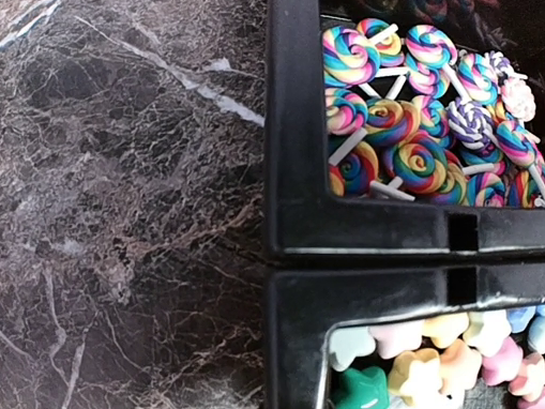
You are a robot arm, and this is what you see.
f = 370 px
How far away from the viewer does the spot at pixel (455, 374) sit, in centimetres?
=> Approximately 12.5 cm.
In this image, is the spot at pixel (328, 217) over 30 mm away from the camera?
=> Yes.
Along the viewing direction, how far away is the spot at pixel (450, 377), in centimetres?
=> Approximately 12.5 cm.
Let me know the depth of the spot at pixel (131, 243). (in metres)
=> Approximately 0.139 m.
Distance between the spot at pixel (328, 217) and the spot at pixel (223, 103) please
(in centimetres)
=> Approximately 10.2 cm.
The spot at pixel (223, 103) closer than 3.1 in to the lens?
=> No.
